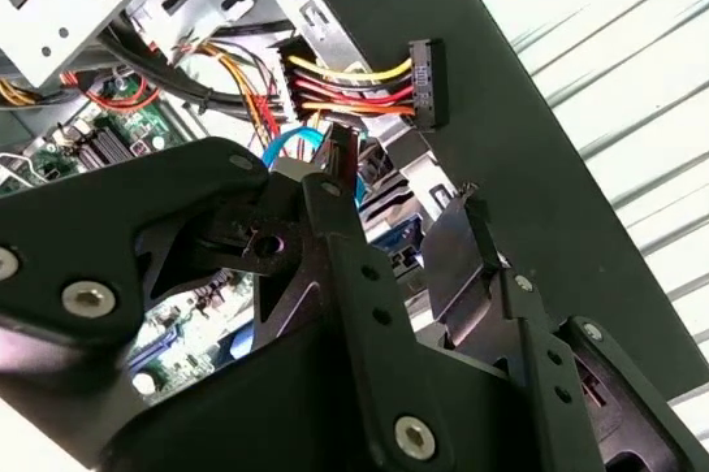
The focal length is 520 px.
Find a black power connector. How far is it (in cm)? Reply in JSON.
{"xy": [424, 79], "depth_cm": 13.9}
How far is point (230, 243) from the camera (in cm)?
10.5
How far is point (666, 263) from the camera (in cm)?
34.2
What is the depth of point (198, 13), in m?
0.267
